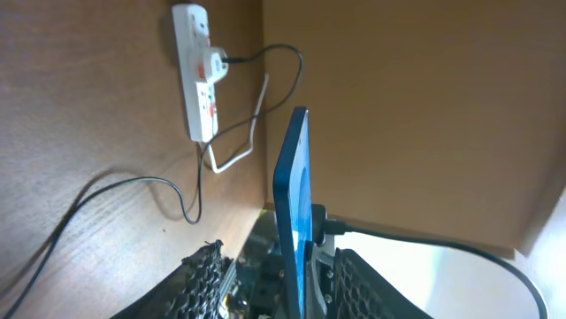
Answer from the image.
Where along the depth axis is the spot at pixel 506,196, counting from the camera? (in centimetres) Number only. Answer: 76.9
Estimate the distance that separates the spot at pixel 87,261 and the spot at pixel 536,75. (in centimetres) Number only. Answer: 90.3
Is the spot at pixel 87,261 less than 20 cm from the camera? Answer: No.
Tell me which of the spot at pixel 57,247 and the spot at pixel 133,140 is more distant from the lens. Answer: spot at pixel 133,140
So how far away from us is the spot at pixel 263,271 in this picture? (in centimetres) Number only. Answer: 28.1
